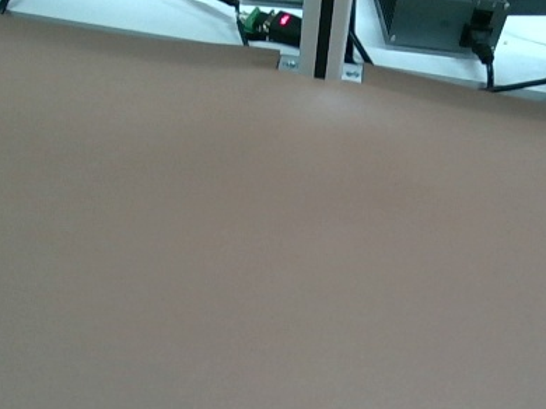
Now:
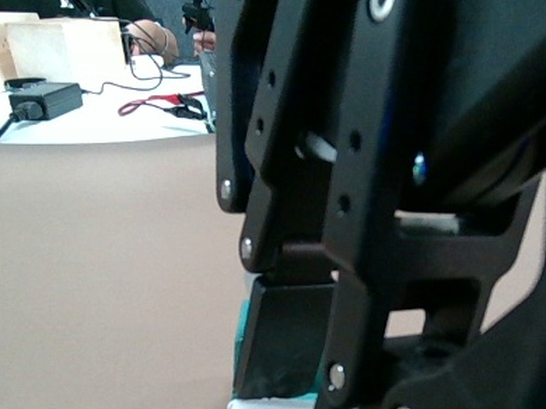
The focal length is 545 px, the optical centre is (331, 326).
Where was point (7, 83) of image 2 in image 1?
out of view
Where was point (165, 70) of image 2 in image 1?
out of view
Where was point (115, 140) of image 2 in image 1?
[138, 29]
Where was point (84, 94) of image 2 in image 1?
out of view
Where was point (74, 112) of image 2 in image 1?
out of view
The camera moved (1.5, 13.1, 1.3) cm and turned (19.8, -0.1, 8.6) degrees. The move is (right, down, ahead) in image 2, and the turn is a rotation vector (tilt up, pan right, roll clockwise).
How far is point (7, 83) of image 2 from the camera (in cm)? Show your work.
Match in image 1: out of view, so can't triangulate
Depth ≈ 84.0 cm
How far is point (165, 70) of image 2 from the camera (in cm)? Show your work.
Match in image 1: out of view, so can't triangulate
Depth ≈ 100.4 cm
